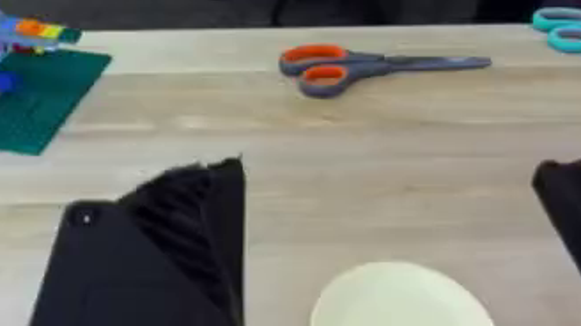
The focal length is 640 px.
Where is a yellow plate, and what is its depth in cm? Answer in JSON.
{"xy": [394, 307], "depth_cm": 41.6}
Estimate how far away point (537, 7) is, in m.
1.607
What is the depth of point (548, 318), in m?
0.414
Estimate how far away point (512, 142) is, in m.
0.552
